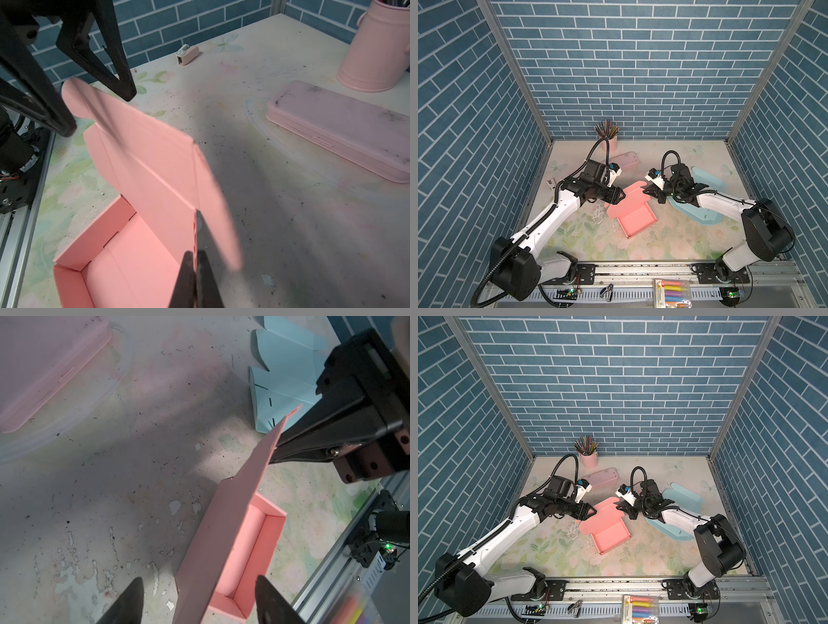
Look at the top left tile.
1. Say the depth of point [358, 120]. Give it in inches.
10.5 in.
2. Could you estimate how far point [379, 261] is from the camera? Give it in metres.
0.195 m.
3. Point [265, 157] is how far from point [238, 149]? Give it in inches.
1.7 in.
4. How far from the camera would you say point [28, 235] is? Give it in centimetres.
25.4 cm.
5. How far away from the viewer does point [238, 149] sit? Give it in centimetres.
30.0 cm.
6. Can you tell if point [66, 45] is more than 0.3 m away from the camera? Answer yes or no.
No.
